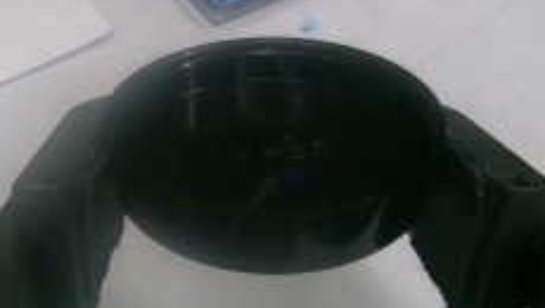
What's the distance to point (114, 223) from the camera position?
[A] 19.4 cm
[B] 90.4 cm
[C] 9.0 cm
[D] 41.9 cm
C
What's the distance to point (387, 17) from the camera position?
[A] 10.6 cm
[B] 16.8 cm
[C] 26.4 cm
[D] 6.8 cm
C
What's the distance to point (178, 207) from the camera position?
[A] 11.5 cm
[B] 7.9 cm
B
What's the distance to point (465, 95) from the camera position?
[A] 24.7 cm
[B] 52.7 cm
A
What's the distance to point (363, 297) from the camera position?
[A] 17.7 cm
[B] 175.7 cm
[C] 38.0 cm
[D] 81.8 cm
A
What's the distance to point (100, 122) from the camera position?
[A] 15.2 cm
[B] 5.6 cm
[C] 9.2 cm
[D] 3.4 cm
C
